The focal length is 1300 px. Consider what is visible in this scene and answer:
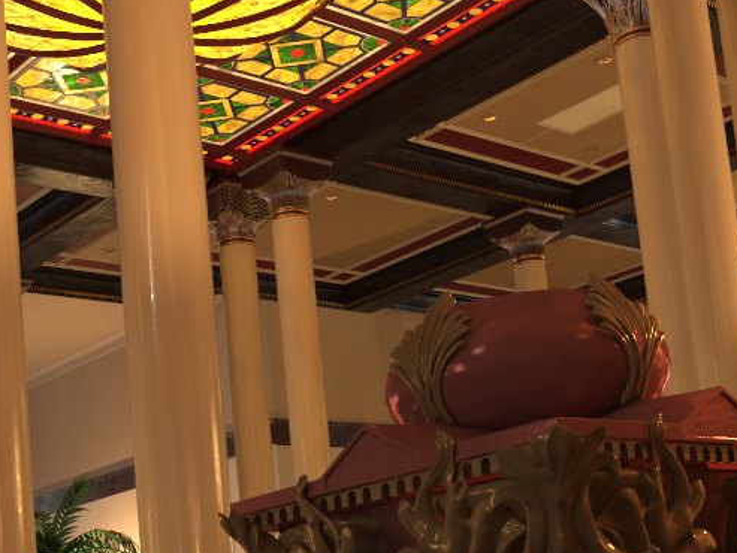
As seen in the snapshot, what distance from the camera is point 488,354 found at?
1233 mm

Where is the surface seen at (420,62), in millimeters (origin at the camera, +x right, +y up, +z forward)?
(421, 1771, 11299)

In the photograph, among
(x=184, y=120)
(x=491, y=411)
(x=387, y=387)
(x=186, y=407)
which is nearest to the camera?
(x=491, y=411)

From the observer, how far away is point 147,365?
191 inches

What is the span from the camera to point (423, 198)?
13793mm

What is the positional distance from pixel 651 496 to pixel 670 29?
24.4 ft

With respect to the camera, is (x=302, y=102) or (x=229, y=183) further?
(x=229, y=183)

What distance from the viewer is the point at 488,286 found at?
18391 millimetres

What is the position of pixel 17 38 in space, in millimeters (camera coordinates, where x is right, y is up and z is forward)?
(-2480, 1644, 9433)

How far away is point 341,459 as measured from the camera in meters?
1.21

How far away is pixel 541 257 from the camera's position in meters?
14.5

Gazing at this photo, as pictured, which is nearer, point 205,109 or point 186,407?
point 186,407

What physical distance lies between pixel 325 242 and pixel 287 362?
13.7ft

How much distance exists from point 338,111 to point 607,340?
10.9m

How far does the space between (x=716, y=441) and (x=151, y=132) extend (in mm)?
4148

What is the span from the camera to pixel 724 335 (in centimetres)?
761

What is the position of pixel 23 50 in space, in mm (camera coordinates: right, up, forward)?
(-2507, 1606, 9694)

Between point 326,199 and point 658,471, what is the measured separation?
43.7ft

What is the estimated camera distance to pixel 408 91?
11.6 meters

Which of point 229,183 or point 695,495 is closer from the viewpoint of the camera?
point 695,495

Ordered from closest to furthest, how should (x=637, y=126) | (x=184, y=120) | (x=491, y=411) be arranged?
(x=491, y=411) → (x=184, y=120) → (x=637, y=126)

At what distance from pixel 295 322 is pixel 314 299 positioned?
31 centimetres

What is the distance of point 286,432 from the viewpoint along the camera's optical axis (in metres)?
16.4
